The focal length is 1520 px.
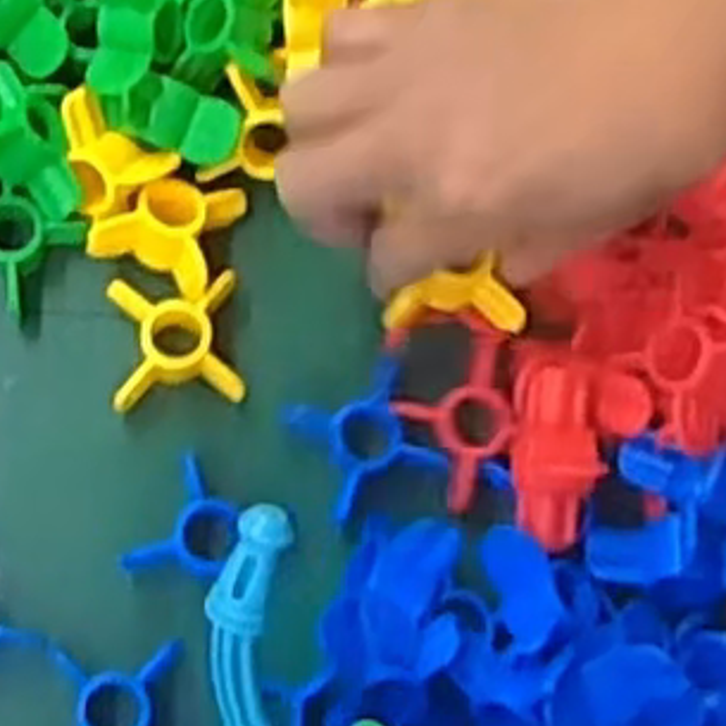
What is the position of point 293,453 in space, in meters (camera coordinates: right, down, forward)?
(-0.022, 0.029, 0.493)

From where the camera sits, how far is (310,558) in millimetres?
485

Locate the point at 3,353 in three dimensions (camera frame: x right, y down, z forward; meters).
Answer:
(-0.119, -0.003, 0.496)

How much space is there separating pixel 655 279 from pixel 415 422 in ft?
0.29

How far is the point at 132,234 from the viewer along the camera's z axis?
0.48 meters

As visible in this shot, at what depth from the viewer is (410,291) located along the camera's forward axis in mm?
456

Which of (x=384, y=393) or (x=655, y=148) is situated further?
(x=384, y=393)

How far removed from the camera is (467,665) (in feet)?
1.51

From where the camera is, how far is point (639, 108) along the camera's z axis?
0.40 meters

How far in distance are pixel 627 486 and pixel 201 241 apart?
15.6cm

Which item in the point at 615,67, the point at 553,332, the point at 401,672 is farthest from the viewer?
the point at 553,332

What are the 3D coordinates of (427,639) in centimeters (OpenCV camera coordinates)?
(1.9, 8.2, 46.0)

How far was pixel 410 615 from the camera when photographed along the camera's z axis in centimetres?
46.4

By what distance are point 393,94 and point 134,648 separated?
0.19 meters

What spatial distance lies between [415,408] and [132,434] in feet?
0.30

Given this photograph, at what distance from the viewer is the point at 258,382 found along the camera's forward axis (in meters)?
0.50

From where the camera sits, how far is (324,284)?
510 mm

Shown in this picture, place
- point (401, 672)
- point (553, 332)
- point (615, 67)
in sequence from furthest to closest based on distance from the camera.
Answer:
point (553, 332), point (401, 672), point (615, 67)

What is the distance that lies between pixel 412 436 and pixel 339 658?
7.3 cm

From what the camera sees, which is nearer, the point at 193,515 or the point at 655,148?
the point at 655,148

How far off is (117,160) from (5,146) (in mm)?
37

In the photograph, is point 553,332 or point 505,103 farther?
point 553,332

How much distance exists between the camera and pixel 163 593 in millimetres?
484
